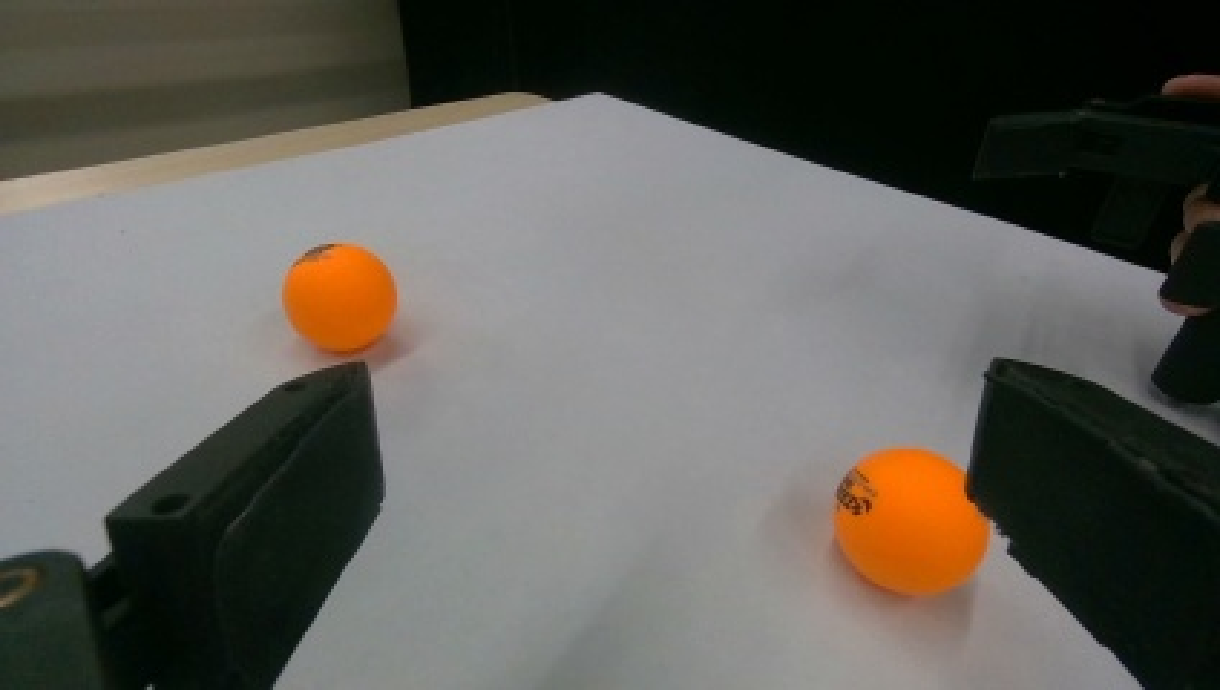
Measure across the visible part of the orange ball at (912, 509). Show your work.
Actual span ≈ 3.8 cm
Endpoints: (912, 449), (912, 593)
Span in the image = 593 - 449 = 144 px
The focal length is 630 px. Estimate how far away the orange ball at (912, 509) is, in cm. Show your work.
Distance from the camera = focal length · actual span / span in the image = 630 · 3.8 / 144 = 16.6 cm
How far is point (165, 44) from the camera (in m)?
1.222
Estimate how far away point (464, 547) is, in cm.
17.7
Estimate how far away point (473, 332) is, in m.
0.262
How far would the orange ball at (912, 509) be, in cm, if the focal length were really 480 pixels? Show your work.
Distance from the camera = focal length · actual span / span in the image = 480 · 3.8 / 144 = 12.7 cm
